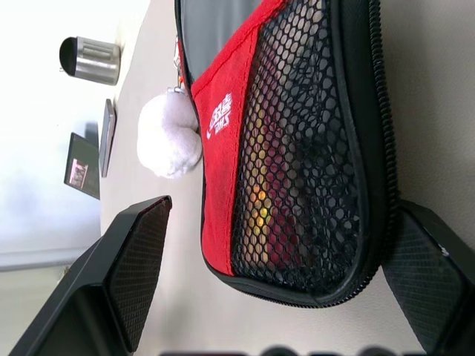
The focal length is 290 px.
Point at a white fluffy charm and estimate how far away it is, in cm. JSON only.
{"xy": [168, 141], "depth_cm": 24.1}
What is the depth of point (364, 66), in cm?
7.8
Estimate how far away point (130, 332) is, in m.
0.068
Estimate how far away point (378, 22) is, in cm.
8.1
